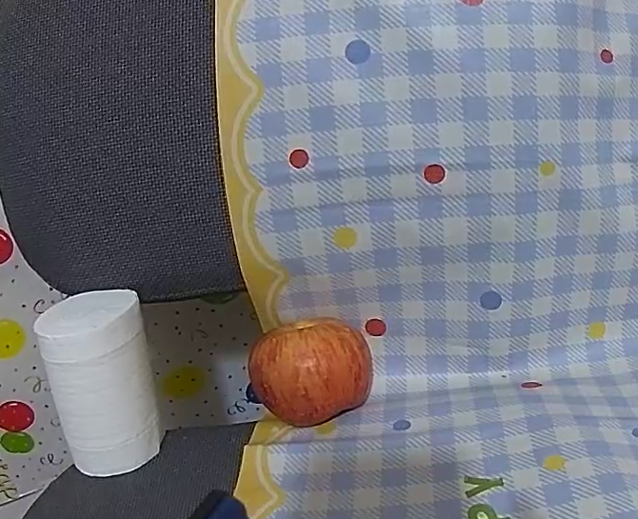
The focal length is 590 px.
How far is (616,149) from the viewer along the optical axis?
34.8 centimetres

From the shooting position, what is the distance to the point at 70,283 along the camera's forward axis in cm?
39.3

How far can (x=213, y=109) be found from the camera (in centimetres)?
35.6

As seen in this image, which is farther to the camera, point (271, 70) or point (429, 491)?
point (271, 70)

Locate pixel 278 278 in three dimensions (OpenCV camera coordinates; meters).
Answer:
(-0.027, 0.012, 0.394)

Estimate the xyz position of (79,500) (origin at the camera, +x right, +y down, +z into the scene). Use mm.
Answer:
(-165, 145, 339)

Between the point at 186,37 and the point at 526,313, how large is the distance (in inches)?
11.63

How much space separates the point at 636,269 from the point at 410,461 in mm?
212

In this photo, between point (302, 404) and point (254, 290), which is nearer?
point (302, 404)

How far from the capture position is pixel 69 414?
345mm

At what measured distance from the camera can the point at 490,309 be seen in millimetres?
390

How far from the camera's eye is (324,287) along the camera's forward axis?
15.62 inches

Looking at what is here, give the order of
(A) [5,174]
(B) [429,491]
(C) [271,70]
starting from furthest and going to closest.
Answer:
(A) [5,174] > (C) [271,70] > (B) [429,491]

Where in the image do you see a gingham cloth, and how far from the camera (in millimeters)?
[581, 265], 372 millimeters

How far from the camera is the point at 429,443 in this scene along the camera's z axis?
341 mm

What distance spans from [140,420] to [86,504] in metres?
0.067

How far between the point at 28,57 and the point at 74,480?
282mm

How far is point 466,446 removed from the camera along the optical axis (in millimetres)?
331

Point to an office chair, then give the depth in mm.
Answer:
(105, 93), 358 mm
